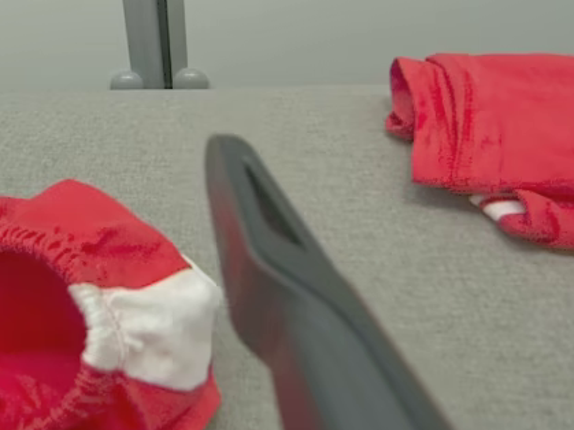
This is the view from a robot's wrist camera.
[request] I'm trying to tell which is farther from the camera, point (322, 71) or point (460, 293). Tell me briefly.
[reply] Probably point (322, 71).
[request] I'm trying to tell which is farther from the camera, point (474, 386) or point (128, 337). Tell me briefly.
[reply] Probably point (474, 386).
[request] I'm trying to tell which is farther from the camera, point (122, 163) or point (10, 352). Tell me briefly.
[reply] Probably point (122, 163).
